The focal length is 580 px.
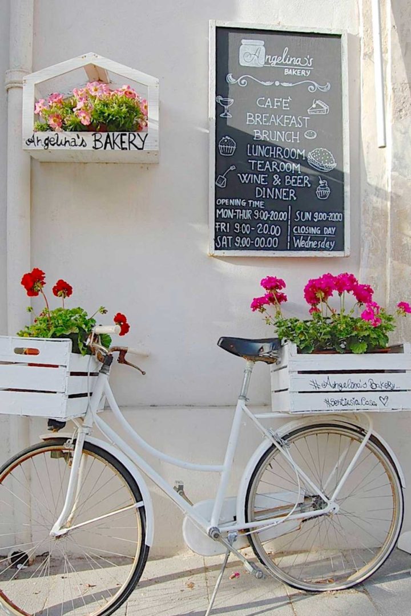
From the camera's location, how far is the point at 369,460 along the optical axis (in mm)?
3650

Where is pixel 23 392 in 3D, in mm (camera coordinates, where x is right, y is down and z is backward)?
(-831, 387, -2662)

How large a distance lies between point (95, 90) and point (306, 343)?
1789 mm

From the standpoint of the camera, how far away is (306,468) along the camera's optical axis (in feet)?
11.8

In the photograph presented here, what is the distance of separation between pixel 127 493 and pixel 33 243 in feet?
5.31

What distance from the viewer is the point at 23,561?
3340 mm

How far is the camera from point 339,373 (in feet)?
9.98

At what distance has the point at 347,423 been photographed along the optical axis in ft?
10.6

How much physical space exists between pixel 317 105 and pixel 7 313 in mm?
2317

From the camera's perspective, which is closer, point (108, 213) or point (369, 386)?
point (369, 386)

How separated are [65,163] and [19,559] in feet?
7.67

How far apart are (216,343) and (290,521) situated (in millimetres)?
1124

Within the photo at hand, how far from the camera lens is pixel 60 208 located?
3584 mm

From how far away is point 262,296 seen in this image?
3541 millimetres

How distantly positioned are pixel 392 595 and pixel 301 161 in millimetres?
2539

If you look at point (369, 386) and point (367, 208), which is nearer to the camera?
point (369, 386)

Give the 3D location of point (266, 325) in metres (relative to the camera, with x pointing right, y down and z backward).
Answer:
(0.38, 0.11, -3.67)

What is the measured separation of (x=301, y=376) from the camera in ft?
9.84

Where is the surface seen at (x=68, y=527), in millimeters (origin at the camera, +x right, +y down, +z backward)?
(-660, 1058, -2799)

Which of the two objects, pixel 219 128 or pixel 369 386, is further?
pixel 219 128

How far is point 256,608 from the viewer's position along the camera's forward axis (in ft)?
9.68
